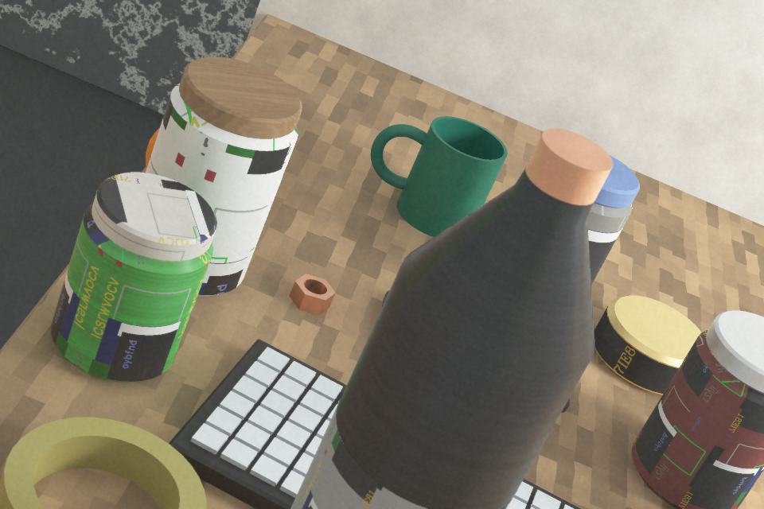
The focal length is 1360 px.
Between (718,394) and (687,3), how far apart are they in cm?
52.1

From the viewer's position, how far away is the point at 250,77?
878mm

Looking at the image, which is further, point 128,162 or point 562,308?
point 128,162

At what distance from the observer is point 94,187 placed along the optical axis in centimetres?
248.9

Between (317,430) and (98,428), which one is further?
(317,430)

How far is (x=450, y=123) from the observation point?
3.621 feet

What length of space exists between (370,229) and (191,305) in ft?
0.947

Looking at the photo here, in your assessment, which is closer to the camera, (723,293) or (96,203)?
(96,203)

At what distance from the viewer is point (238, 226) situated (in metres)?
0.876

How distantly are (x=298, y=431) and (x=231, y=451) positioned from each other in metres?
0.051

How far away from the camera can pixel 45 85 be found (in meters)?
2.731

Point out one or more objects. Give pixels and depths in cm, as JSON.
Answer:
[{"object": "nut", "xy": [312, 294], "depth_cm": 93.4}, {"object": "jar", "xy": [134, 277], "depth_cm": 75.9}]

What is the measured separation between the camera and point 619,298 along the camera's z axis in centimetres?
104.4

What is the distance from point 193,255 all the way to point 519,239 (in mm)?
289

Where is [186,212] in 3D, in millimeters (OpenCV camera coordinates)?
(-112, -24, 783)

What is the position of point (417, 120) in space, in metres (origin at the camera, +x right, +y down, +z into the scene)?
(0.033, -0.124, 1.263)

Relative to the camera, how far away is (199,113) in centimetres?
83.8

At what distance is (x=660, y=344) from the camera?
3.304 ft
